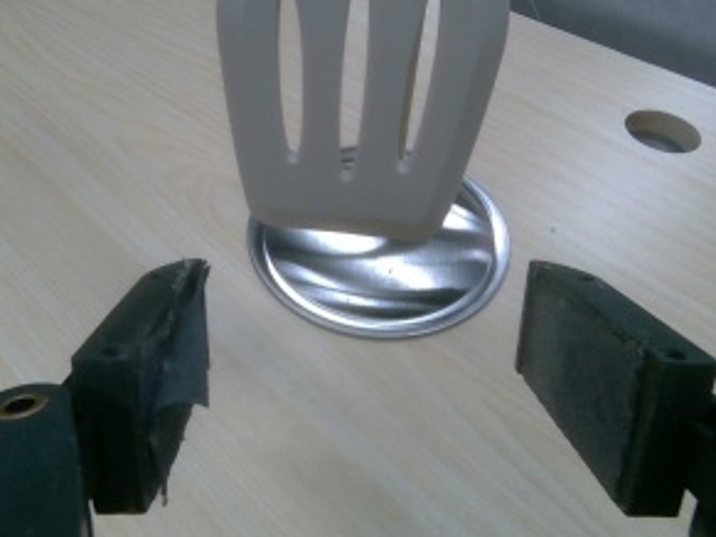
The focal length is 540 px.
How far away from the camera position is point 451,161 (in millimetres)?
158

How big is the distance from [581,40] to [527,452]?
36.4 centimetres

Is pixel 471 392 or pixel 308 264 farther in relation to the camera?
pixel 308 264

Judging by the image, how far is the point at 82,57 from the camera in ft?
1.313

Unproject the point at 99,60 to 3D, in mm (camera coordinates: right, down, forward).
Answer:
(-202, -163, 398)

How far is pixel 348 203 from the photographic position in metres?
0.166

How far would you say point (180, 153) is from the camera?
0.337m

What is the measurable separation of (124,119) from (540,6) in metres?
1.926

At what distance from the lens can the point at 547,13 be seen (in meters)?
1.878

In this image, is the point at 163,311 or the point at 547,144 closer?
the point at 163,311

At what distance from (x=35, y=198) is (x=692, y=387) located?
1.113 ft

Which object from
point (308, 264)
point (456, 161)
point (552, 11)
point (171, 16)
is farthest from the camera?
point (552, 11)

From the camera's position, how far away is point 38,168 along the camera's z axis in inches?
12.66

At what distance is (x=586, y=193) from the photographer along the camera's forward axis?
1.107 ft

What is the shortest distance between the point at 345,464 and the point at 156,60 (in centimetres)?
33.7

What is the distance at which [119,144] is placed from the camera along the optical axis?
340mm

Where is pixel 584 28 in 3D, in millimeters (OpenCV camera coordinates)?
(751, -801, 1827)

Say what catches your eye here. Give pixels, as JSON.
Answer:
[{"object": "spatula blade", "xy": [360, 94]}]
